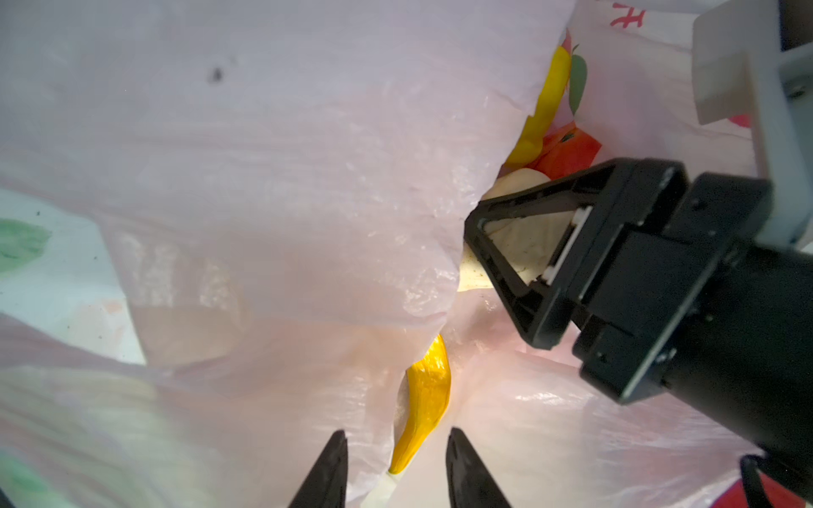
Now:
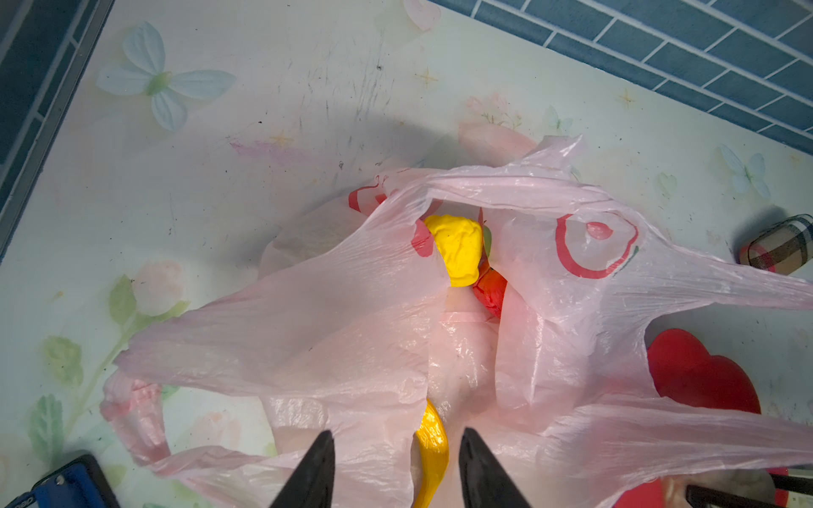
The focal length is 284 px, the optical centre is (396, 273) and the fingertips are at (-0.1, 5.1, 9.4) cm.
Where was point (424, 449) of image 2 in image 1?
[416, 376]
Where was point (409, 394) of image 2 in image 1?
[423, 299]
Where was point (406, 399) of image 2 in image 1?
[416, 306]
